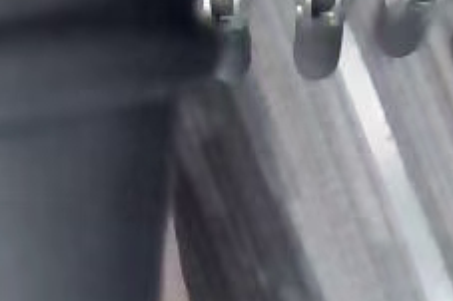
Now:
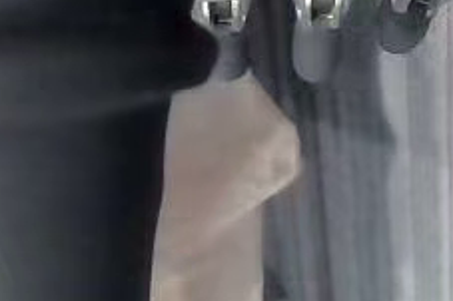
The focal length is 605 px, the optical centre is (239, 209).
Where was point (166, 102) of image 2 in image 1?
on the gripper
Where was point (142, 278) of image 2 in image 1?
on the gripper
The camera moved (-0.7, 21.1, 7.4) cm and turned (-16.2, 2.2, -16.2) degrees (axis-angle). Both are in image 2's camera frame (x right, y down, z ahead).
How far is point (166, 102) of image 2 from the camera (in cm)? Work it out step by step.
Match in image 1: it moves with the camera, so can't triangulate
Depth by eye ≈ 6.0 cm
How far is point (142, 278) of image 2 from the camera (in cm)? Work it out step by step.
Match in image 1: it moves with the camera, so can't triangulate
Depth by eye ≈ 6.6 cm
